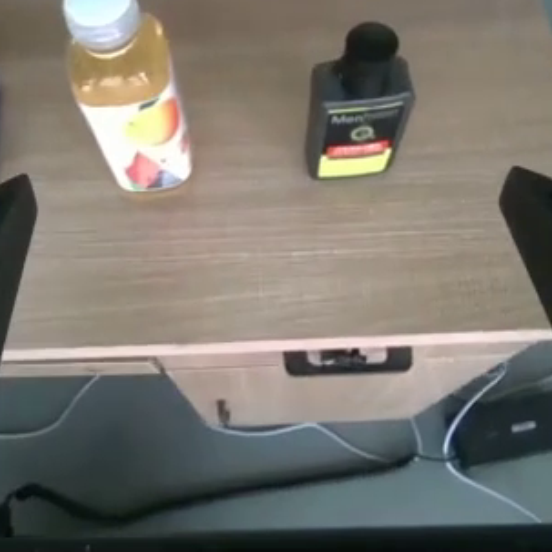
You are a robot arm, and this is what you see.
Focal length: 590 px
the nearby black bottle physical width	6.2 centimeters
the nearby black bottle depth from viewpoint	36.7 centimeters
